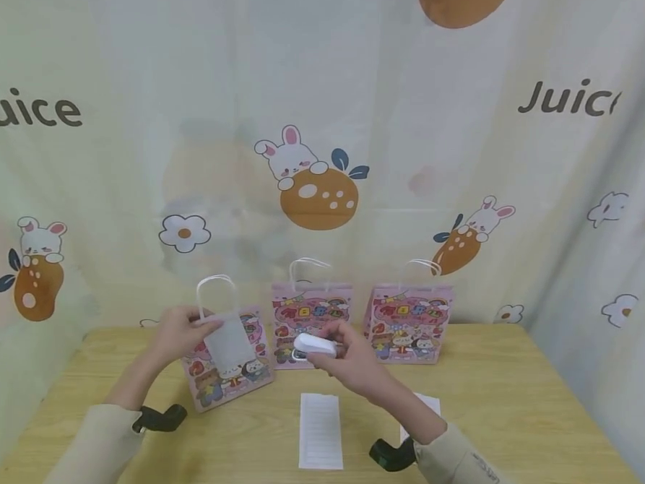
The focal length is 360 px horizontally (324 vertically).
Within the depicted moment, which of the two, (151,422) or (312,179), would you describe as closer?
(151,422)

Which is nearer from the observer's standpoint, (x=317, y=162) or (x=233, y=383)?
(x=317, y=162)

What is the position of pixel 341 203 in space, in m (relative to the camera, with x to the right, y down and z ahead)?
(0.033, -0.074, 0.611)

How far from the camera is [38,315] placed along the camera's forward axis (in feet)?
1.995

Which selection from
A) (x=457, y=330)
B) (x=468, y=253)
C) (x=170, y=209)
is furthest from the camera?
(x=457, y=330)

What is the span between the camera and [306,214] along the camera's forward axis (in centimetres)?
62.4

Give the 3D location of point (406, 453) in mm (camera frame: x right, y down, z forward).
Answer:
(99, 278, 430)

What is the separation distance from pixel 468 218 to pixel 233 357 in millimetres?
535

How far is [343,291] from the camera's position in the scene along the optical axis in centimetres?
65.2

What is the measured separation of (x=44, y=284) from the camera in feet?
2.070

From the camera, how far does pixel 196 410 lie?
634 mm

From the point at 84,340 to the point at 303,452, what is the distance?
1.785 ft

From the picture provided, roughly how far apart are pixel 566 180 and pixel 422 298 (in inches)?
14.34

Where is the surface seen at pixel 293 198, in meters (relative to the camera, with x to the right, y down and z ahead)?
(-0.049, -0.082, 0.602)

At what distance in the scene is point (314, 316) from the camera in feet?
2.205

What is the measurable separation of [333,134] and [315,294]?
30.6cm

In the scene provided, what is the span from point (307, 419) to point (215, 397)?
17.1 cm

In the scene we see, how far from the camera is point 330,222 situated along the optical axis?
0.637 metres

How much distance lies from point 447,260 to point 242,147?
0.496 metres

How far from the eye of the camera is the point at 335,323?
506 mm

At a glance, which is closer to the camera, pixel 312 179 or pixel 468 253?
pixel 312 179

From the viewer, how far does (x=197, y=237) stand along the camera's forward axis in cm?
64.7

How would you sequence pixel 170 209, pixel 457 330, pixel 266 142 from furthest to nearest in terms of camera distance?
pixel 457 330 → pixel 170 209 → pixel 266 142
